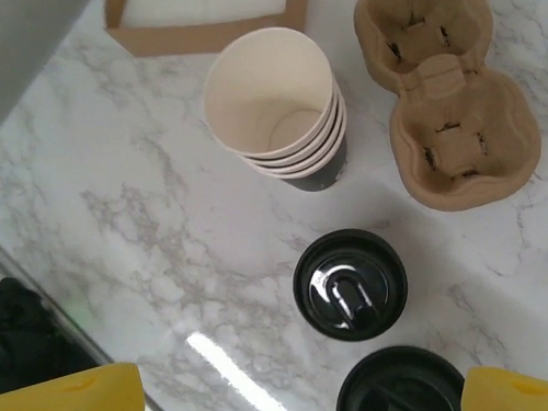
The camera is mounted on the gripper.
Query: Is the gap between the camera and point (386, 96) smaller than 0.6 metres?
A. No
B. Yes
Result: B
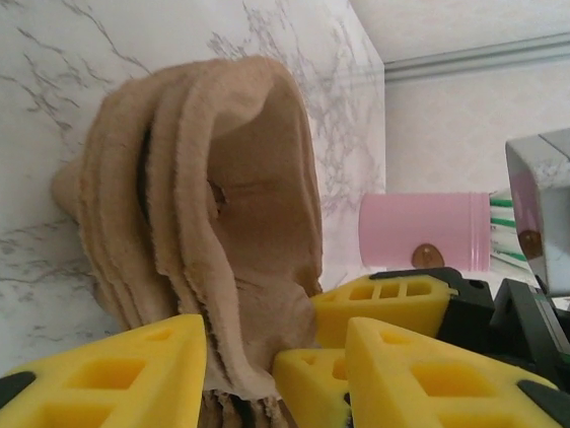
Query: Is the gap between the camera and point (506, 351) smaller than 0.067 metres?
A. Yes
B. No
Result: B
